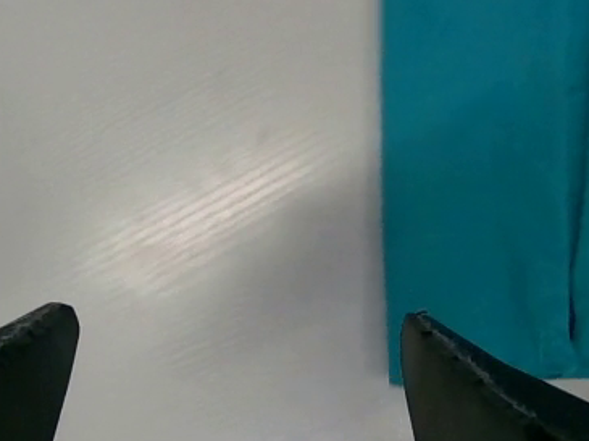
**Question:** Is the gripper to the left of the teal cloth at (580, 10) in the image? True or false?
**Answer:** true

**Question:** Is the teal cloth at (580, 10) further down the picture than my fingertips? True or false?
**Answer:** false

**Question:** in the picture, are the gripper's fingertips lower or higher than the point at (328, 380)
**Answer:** higher

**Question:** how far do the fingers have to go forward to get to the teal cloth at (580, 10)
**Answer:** about 0.224 meters

